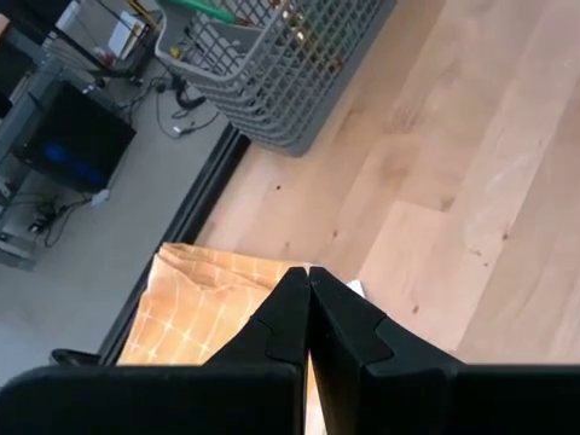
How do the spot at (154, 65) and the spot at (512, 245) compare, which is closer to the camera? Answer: the spot at (512, 245)
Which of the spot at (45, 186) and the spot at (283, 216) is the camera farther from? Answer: The spot at (45, 186), I'd say.
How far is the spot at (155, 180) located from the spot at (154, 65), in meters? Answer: I'd say 1.01 m.
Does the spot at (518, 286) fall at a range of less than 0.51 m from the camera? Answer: yes
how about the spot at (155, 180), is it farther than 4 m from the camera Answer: no
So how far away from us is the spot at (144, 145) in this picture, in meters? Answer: Depth: 2.22 m.
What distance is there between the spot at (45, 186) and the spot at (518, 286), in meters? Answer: Roughly 2.88 m.
